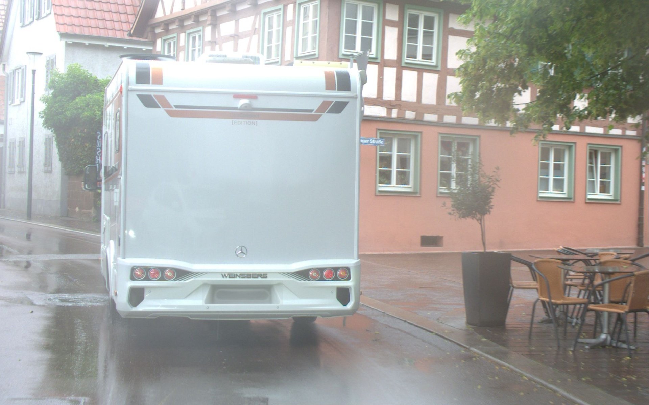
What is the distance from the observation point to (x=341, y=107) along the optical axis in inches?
410

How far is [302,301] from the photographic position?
10.4 m

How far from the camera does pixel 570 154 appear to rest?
26.2m

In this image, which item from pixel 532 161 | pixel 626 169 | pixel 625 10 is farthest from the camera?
pixel 626 169

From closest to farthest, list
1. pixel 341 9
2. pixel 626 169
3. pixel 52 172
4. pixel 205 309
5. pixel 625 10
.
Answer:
pixel 205 309 → pixel 625 10 → pixel 341 9 → pixel 626 169 → pixel 52 172

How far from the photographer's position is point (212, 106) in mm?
10202

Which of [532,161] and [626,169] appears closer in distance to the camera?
[532,161]

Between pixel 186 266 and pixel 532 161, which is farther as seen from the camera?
pixel 532 161

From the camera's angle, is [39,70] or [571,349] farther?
[39,70]

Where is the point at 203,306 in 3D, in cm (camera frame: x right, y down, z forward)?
(-104, 94, 1011)

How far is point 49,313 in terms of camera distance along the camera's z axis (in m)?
13.0

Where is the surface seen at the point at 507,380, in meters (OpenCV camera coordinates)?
(1.42, 1.40, 8.92)

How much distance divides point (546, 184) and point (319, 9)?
20.8 ft

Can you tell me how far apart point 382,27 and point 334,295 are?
17663mm

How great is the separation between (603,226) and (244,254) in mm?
17495

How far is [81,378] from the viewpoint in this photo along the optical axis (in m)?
8.88

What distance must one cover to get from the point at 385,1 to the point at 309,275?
45.3 ft

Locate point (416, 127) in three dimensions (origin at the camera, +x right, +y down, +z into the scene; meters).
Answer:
(1.93, -1.45, 23.62)

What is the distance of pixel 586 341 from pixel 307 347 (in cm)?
246

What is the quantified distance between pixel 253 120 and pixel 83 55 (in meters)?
28.1

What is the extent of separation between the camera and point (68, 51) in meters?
37.8

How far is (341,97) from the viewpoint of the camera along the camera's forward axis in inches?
411

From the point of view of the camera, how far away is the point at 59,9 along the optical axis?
38.8 m
